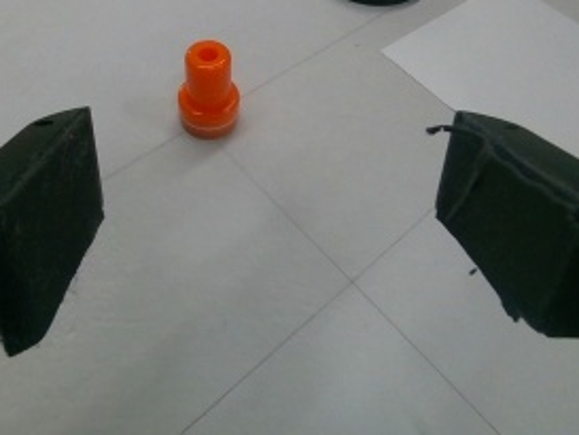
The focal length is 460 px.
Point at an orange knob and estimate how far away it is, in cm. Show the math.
Location: (211, 94)
Endpoints: (208, 41), (208, 136)
Size in pixels = 136 - 41 = 95 px
Real size: about 3.8 cm
Depth = focal length * real size / size in pixels = 460 * 3.8 / 95 = 18.4 cm
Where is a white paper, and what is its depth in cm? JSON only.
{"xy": [512, 64], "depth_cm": 22.8}
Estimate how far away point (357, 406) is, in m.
0.14
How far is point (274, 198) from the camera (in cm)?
18.2
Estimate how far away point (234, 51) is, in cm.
22.5
